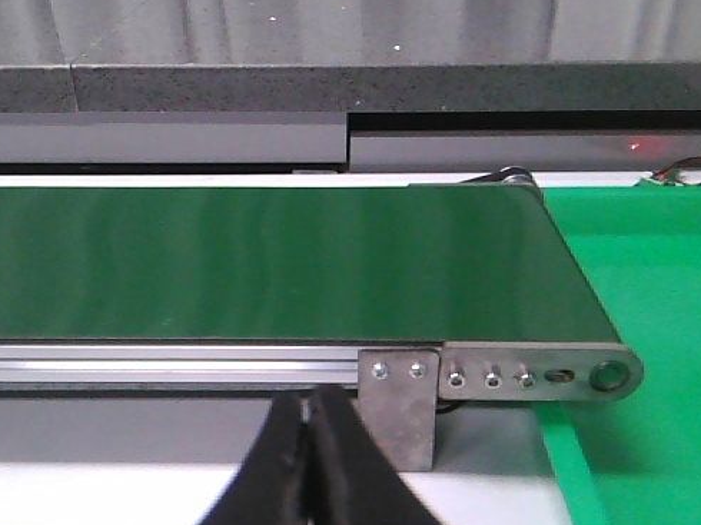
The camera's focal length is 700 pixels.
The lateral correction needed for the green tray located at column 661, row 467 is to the right.
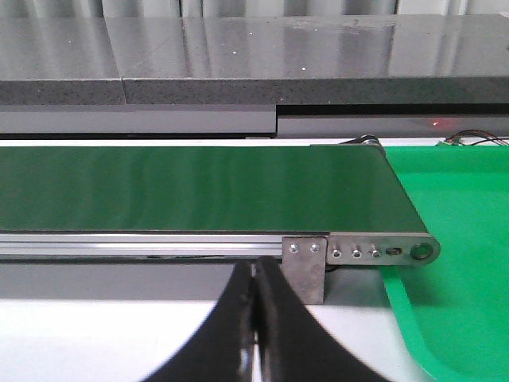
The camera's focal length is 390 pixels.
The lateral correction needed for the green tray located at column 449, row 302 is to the right.
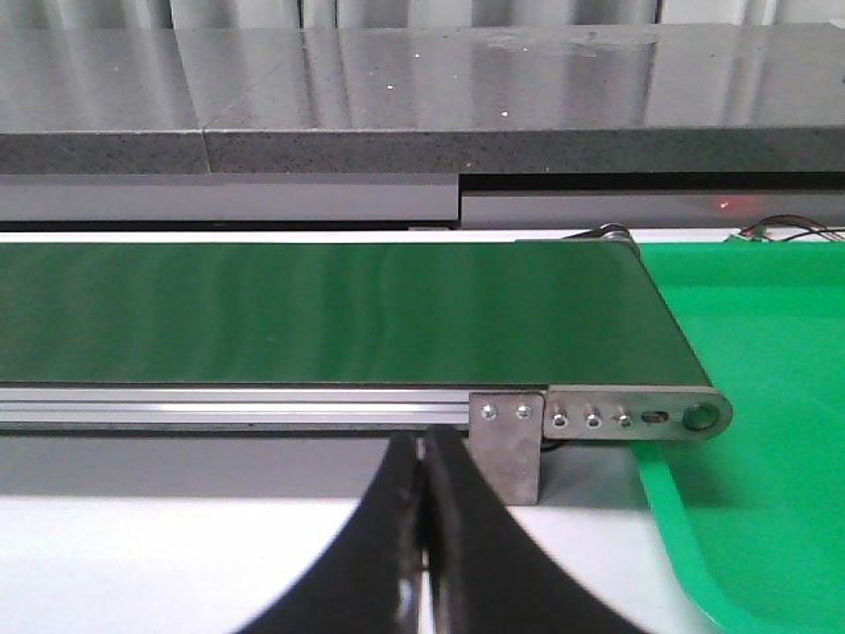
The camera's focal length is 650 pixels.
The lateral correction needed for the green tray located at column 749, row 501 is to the right.
